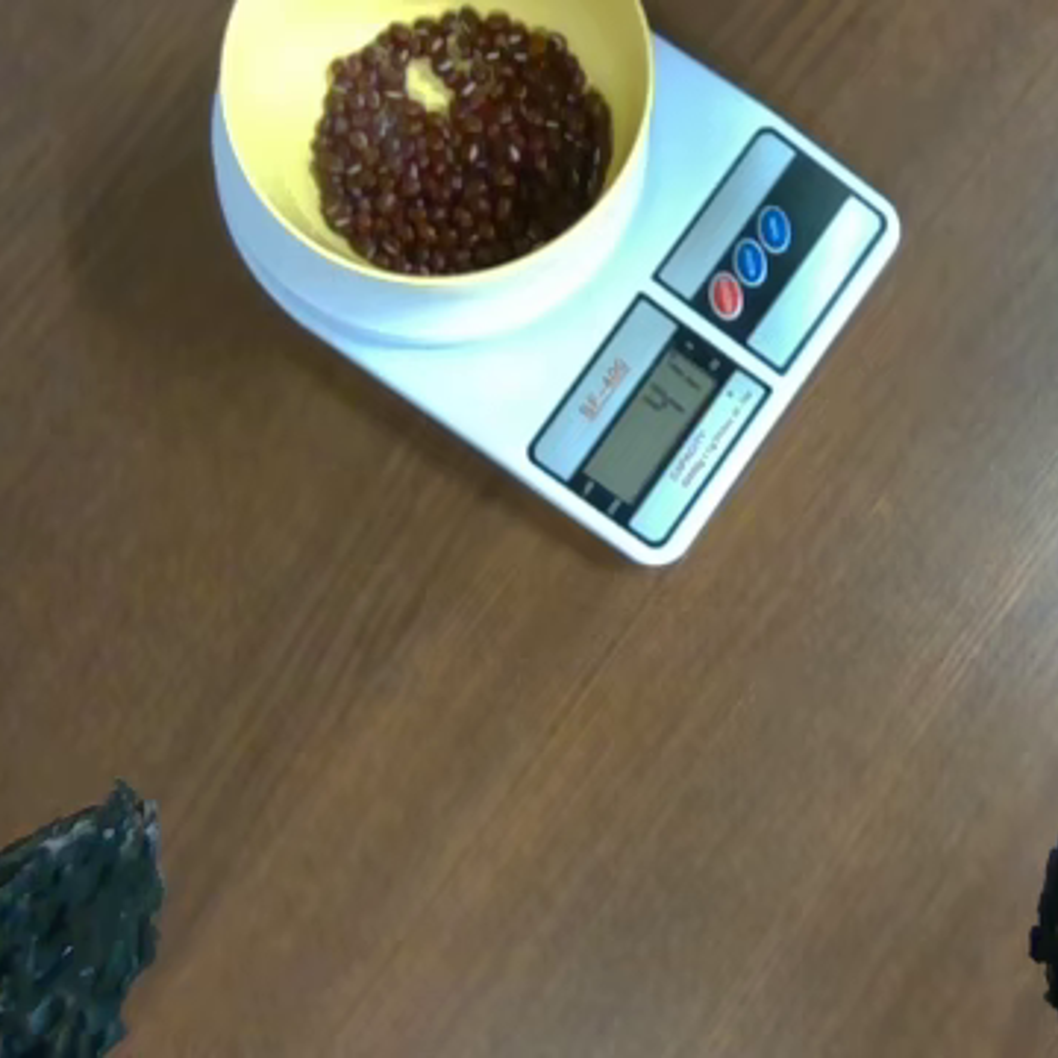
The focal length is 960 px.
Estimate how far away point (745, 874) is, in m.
0.323
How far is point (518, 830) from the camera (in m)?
0.324
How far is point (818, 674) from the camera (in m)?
0.330
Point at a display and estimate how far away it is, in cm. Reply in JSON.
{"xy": [650, 427], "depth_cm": 31.9}
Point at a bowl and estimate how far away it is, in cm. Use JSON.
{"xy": [277, 42], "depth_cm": 27.7}
